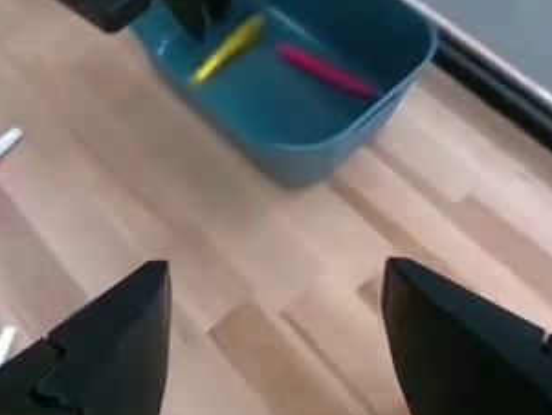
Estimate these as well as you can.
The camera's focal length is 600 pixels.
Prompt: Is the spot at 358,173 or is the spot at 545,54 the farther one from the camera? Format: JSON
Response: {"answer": "spot at 545,54"}

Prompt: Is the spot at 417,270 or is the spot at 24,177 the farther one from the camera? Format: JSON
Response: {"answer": "spot at 24,177"}

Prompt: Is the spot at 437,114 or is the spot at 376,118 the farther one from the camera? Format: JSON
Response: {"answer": "spot at 437,114"}

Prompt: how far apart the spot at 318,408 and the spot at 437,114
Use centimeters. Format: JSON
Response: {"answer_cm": 23.6}

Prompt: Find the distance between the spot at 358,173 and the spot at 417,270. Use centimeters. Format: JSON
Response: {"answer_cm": 34.2}

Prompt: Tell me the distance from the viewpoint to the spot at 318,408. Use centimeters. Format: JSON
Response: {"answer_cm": 36.9}

